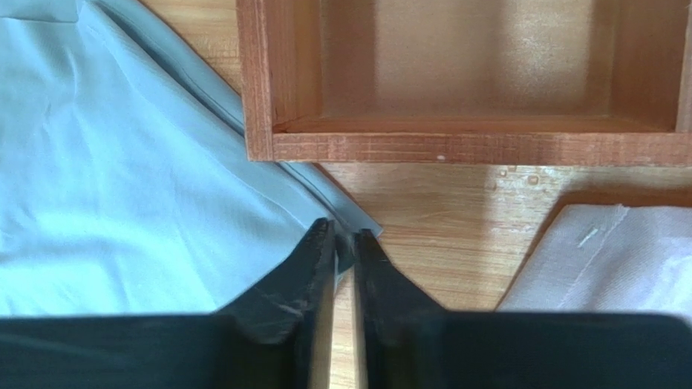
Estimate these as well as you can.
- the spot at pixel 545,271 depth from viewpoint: 14.0 centimeters.
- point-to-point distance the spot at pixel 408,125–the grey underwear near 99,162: 11.7 centimeters.
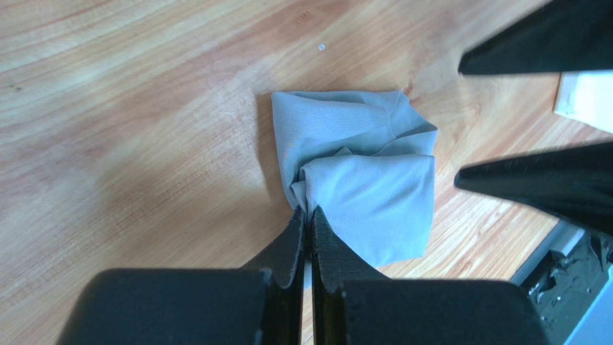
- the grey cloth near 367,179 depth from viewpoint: 15.1 centimeters.
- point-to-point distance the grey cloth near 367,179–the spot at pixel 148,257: 10.3 centimeters.
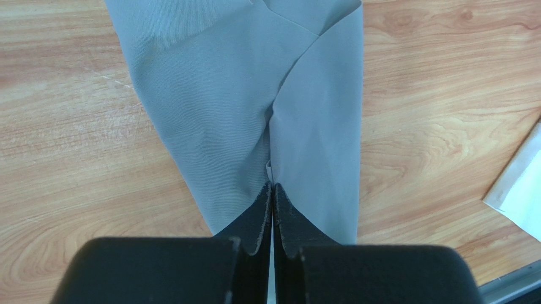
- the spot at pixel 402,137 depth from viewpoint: 18.0 centimeters.
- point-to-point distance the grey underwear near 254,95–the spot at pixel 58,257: 12.9 centimeters.
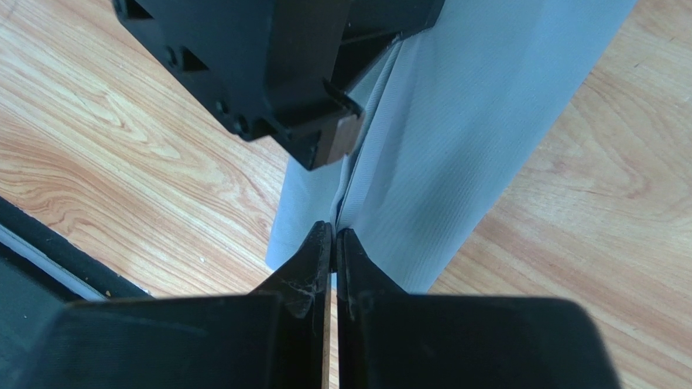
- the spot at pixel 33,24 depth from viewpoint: 18.8 centimeters.
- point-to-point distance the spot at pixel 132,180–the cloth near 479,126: 17.0 centimeters.
